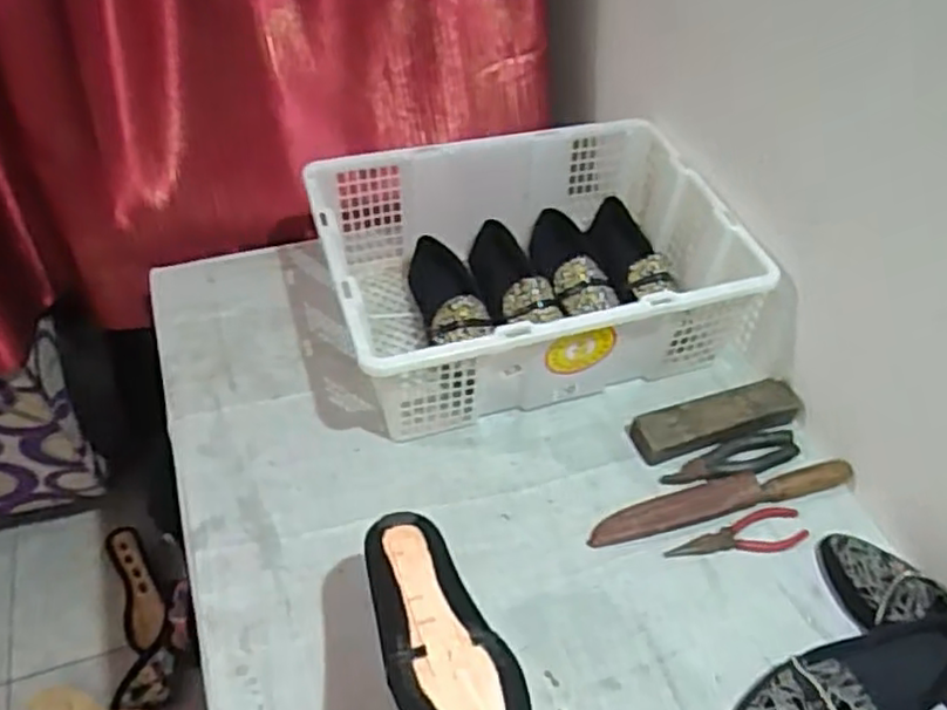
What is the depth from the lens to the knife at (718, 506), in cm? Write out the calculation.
Opposite edges: (587, 538), (852, 467)
Real span parallel to the image plane ≈ 29.7 cm
Span in the image = sqrt((852 - 587)^2 + (538 - 467)^2) = 274 px
Focal length ≈ 800 px
Distance = focal length * real span / span in the image = 800 * 29.7 / 274 = 86.7 cm
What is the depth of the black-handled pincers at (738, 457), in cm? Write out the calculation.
Opposite edges: (660, 478), (799, 447)
Real span parallel to the image plane ≈ 16.2 cm
Span in the image = sqrt((799 - 660)^2 + (478 - 447)^2) = 142 px
Distance = focal length * real span / span in the image = 800 * 16.2 / 142 = 91.3 cm
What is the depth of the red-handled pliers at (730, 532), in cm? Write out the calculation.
Opposite edges: (667, 551), (804, 539)
Real span parallel to the image plane ≈ 14.6 cm
Span in the image = sqrt((804 - 667)^2 + (551 - 539)^2) = 138 px
Distance = focal length * real span / span in the image = 800 * 14.6 / 138 = 84.6 cm
